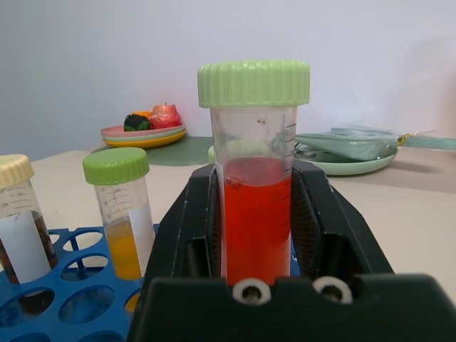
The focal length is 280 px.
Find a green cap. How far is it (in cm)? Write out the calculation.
Pixel: (261, 82)
Edge pixels: (198, 84), (309, 82)
Size in the image = √((309 - 198)² + (84 - 82)²) = 111 px
Actual size ≈ 2.9 cm
Distance from the camera = focal length × actual size / size in the image = 280 × 2.9 / 111 = 7.3 cm
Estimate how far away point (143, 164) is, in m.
0.150
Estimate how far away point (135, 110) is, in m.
0.801
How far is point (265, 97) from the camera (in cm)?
6.9
